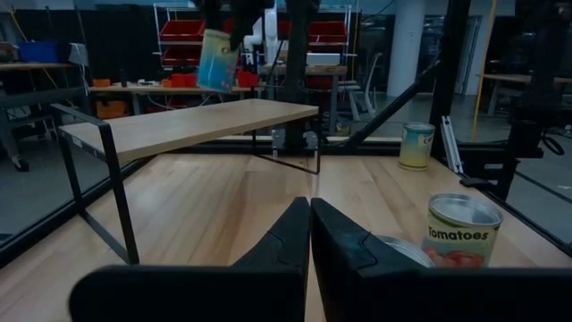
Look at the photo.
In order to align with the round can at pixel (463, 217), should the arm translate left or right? right
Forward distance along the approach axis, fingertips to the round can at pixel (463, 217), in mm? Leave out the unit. 164
